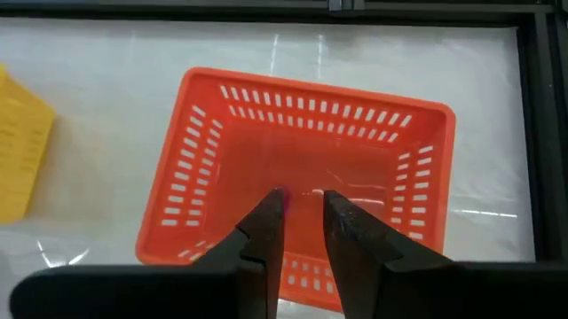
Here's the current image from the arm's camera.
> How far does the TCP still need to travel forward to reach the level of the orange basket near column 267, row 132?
roughly 11.2 centimeters
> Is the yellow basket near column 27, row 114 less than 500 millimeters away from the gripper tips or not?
yes
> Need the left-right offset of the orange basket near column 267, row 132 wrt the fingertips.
left: 2.1 centimeters
